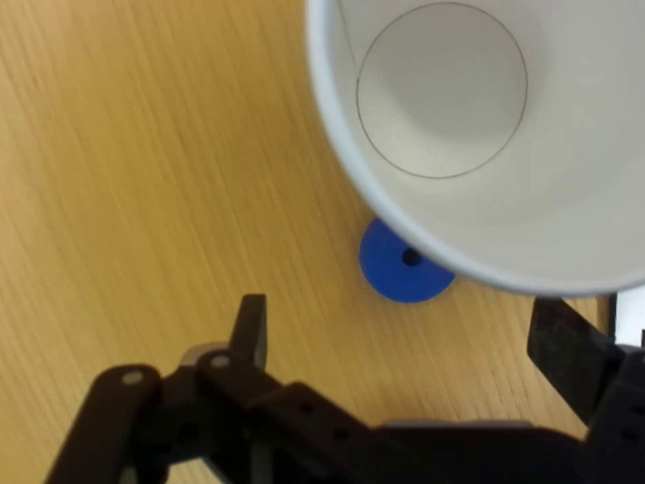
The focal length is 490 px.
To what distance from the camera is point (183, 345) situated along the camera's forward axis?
201 millimetres

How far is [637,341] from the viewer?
0.632 ft

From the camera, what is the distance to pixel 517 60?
17.7 cm

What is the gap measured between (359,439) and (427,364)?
0.406 ft

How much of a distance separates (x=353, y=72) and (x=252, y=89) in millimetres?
37

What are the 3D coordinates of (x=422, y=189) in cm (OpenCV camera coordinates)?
(3.7, -1.9, 18.2)

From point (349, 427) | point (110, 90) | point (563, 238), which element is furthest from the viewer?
point (110, 90)

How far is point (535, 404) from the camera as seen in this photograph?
0.203 m

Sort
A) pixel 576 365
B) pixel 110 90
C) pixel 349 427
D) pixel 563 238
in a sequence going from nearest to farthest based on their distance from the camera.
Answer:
pixel 349 427 → pixel 563 238 → pixel 576 365 → pixel 110 90

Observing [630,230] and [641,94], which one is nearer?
[630,230]

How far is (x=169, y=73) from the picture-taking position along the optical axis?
181 millimetres

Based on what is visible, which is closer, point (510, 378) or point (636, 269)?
point (636, 269)

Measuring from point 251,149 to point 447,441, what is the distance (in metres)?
0.129

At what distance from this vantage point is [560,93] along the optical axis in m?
0.159

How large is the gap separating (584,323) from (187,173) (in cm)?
14.2

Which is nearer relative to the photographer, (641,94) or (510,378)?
(641,94)

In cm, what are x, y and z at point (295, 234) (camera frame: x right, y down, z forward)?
(-1.0, -0.3, 19.2)

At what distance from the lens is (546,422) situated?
204mm

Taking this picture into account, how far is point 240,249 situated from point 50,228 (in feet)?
0.251

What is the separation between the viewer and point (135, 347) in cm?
20.2

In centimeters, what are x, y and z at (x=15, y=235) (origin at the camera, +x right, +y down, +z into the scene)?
(-12.3, -0.3, 19.4)

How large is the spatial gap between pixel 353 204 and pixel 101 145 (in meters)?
0.099

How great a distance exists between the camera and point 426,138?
18.3 centimetres
